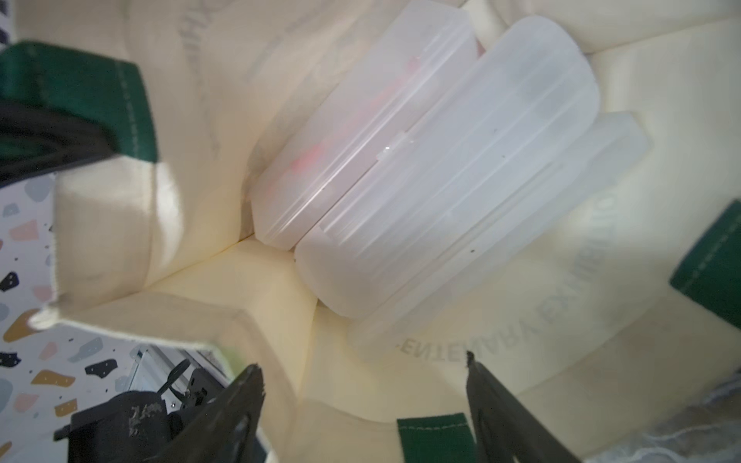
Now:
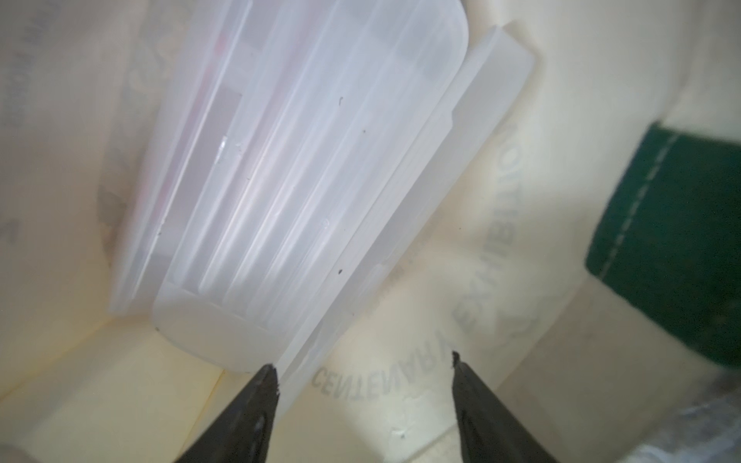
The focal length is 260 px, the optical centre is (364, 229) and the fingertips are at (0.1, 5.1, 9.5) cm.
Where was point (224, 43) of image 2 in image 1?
[416, 67]
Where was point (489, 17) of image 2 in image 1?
[608, 104]
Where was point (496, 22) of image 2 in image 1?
[613, 109]
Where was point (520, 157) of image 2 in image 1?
[615, 205]
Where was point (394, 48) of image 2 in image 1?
[532, 105]
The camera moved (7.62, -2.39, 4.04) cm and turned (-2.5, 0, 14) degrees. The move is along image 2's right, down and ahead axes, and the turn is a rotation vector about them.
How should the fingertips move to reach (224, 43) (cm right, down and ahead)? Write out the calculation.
In image 1: (416, 67)
Lens distortion: small
With the camera's turn undone = (416, 67) rotated by (2.5, 0, -14) degrees = (374, 43)
Disparity in x = 374 - 224 = 150 px
Pixels from centre = 374 - 364 = 10 px
Depth = (focal length * move right - pixels from centre * move ahead) / disparity = (260 * 7.62 - 10 * 4.04) / 150 = (1981.2 - 40.4) / 150 = 1940.8 / 150 = 12.9 cm
Right of the camera ≈ -7.0 cm
Down from the camera ≈ -8.6 cm
From the fingertips = (right, down, depth) - fingertips = (-7.0, -8.6, 12.9) - (0.1, 5.1, 9.5) = (-7.1, -13.7, 3.4) cm
Would closing now pinch that exact spot? no
